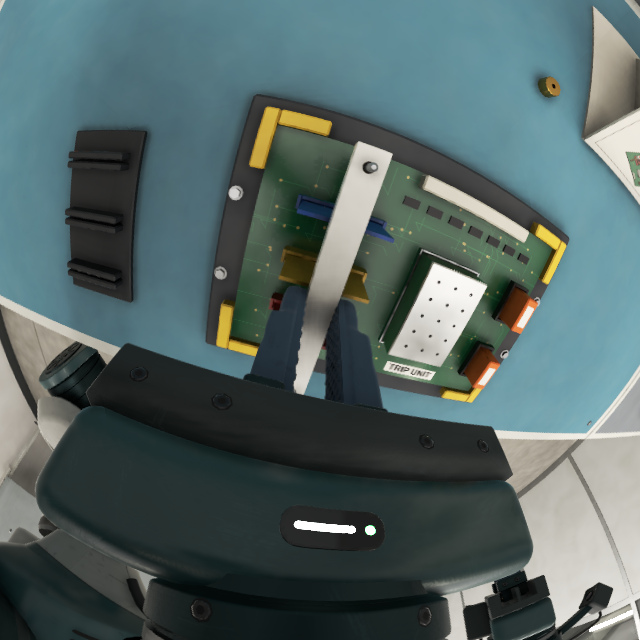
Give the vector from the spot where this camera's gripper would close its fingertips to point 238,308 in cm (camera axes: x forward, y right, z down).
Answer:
(5.6, -6.0, -0.3)

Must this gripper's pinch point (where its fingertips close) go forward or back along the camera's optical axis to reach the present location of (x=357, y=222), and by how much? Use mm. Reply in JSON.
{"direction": "back", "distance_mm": 32}

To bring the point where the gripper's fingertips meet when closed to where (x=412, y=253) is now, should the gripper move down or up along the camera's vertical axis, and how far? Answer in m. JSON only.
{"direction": "up", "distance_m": 0.040}

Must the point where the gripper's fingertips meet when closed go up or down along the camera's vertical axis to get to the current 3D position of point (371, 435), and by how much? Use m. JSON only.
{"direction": "down", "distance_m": 0.033}

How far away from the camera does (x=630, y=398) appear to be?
32.5 centimetres

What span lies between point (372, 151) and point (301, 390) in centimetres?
13.7

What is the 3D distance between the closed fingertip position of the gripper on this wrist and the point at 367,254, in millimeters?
62

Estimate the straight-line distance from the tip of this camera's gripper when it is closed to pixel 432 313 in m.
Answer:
0.083

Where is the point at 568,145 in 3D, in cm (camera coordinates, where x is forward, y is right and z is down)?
(14.3, 21.6, -15.2)

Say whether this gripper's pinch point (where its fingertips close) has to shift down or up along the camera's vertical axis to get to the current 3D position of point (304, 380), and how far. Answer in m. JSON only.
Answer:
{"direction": "down", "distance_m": 0.042}

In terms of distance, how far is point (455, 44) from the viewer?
0.117 meters

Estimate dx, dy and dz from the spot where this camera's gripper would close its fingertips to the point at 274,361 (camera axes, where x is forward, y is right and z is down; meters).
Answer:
(-0.061, -0.014, 0.020)

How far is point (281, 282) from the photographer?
19.8cm

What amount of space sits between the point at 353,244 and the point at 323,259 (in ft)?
0.051

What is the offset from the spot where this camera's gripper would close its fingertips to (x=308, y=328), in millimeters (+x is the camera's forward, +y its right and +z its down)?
(-4, -5, 10)

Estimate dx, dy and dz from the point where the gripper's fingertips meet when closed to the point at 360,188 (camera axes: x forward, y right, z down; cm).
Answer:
(-4.0, 1.9, -5.1)

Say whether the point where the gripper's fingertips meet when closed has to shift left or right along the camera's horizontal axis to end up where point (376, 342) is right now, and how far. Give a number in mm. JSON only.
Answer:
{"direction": "right", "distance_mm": 47}

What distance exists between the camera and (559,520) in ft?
5.545

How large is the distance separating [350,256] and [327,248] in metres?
0.011

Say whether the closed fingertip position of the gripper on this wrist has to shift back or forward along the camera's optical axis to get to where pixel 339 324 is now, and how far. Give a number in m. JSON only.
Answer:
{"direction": "back", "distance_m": 0.027}
